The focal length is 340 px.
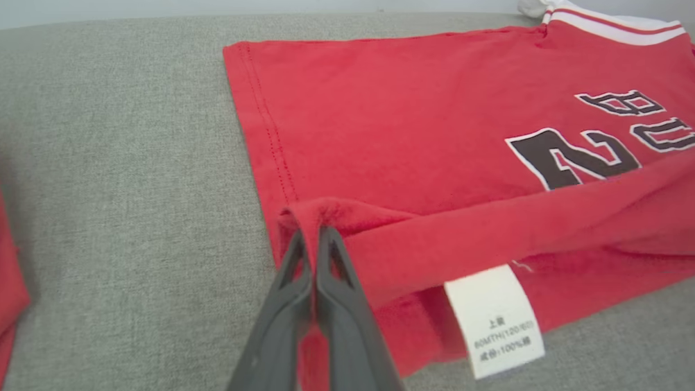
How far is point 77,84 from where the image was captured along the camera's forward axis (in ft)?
0.597

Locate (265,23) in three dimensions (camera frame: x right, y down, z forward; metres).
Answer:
(-0.064, -0.133, 0.255)

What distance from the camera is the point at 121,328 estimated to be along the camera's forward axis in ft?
0.389

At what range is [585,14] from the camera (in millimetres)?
289

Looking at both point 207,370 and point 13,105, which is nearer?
point 207,370

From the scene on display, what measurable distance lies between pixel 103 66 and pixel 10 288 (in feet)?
0.487

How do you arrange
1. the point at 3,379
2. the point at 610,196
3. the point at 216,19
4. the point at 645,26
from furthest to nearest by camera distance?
the point at 645,26 → the point at 216,19 → the point at 610,196 → the point at 3,379

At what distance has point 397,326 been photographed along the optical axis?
0.128m

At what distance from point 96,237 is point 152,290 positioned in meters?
0.037

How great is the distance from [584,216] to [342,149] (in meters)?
0.107

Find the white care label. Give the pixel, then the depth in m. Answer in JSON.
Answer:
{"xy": [494, 319], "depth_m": 0.113}

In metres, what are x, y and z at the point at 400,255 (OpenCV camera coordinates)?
(0.017, 0.019, 0.111)

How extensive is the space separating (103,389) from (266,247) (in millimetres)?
79

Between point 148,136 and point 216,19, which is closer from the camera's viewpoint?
point 148,136

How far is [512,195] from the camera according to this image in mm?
177

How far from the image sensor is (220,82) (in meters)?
0.197

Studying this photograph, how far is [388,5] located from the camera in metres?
0.457

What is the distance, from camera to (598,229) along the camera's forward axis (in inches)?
5.98
